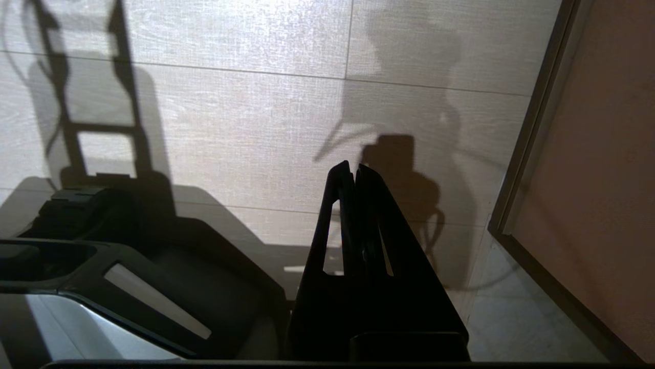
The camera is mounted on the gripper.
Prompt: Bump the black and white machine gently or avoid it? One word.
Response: Avoid

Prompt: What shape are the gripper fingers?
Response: They are long and taper toward narrow tips.

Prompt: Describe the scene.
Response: A black gripper with two tapered fingers points over a pale, wood-look tiled surface. Strong light casts several dark shadows across it, and a reddish-brown area with a dark border lies on the right. Part of a black, white and grey machine is at the lower left.

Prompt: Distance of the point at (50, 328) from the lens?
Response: 10.7 inches

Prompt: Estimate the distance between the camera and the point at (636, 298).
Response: 11.2 inches

